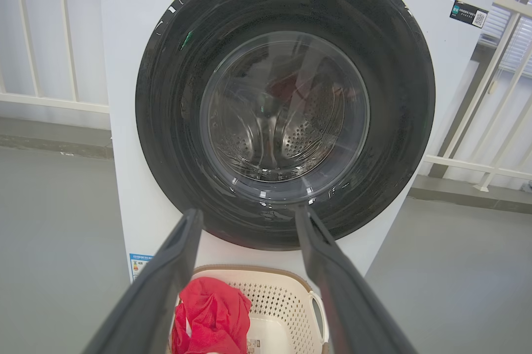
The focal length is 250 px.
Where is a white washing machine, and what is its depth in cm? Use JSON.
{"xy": [279, 96], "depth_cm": 41.7}
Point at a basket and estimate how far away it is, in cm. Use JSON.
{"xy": [283, 321], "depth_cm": 55.2}
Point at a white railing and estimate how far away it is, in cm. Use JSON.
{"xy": [23, 99], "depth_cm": 106.3}
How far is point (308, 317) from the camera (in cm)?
48.6
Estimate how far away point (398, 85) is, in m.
0.351
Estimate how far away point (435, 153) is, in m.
1.355
